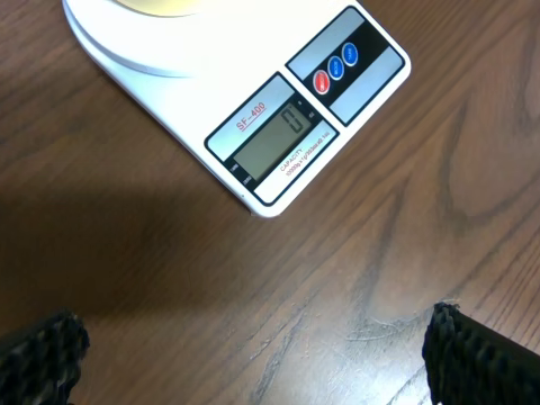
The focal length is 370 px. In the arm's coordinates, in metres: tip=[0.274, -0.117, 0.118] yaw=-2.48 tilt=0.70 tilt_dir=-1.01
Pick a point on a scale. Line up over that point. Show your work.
Scale: pixel (261, 77)
Going straight down, the gripper lands at: (237, 310)
Gap right in the image ~ 0.010 m
Gap up in the image ~ 0.140 m
Image right, in the arm's axes = (cos(yaw), sin(yaw)) = (cos(-2.48), sin(-2.48)) = (-0.789, -0.614)
Image up, in the arm's axes = (-sin(yaw), cos(yaw)) = (0.614, -0.789)
Move = gap right * image right + gap up * image up = 0.010 * (-0.789, -0.614) + 0.140 * (0.614, -0.789) = (0.078, -0.117) m
Goal = tip + move = (0.274, -0.117) + (0.078, -0.117) = (0.352, -0.234) m
Length of the move = sqrt(0.078**2 + (-0.117)**2) = 0.141 m
Lined up to begin with (within 0.02 m)? 0.141 >= 0.02, so no
